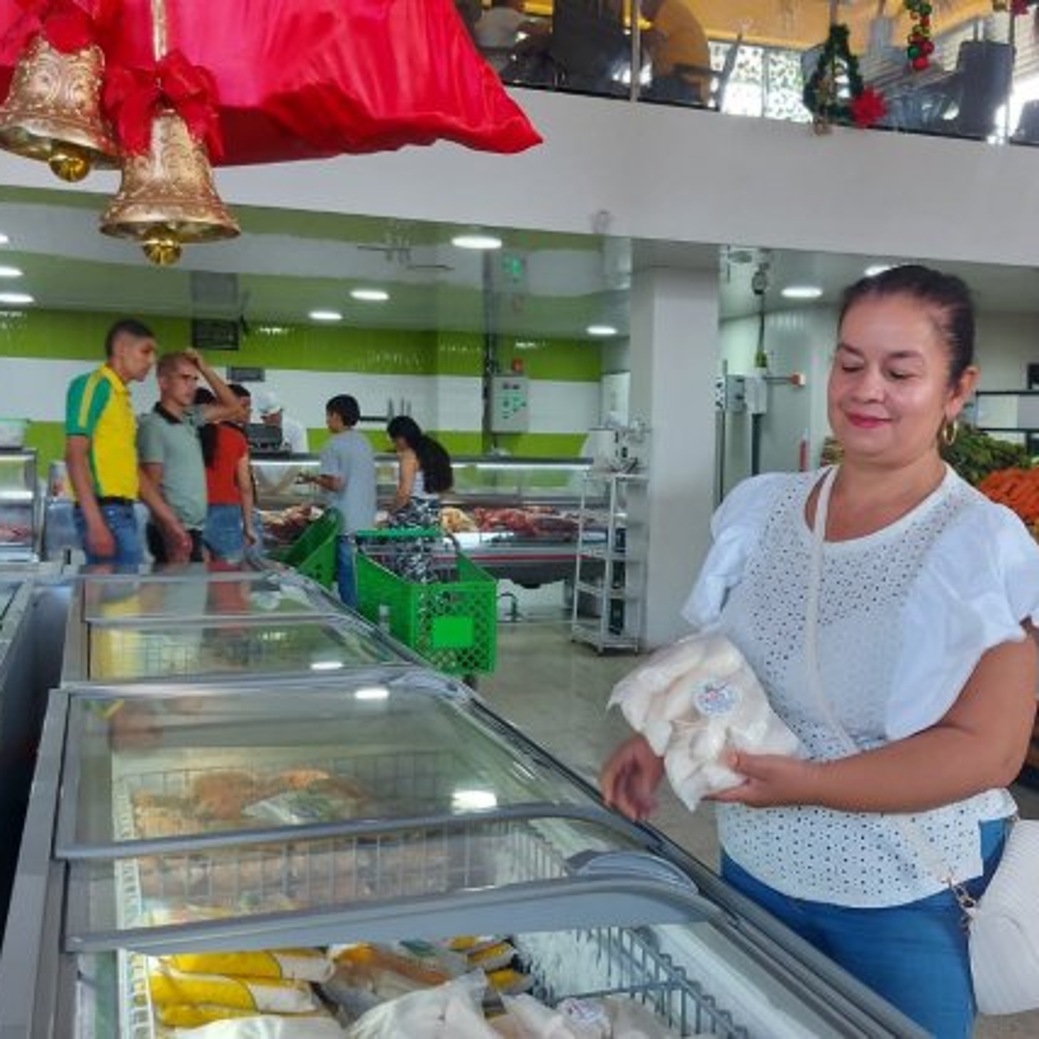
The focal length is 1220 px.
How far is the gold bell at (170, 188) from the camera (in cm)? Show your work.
Endpoints: (160, 112), (216, 241)
Real size ≈ 25.3 cm
Size in pixels = √((216 - 160)² + (241 - 112)²) = 141 px
Distance = focal length · real size / size in pixels = 1220 · 25.3 / 141 = 218.9 cm
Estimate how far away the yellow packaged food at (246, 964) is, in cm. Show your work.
Endpoints: (165, 965), (332, 965)
Real size ≈ 18.8 cm
Size in pixels = 332 - 165 = 167 px
Distance = focal length · real size / size in pixels = 1220 · 18.8 / 167 = 137.3 cm
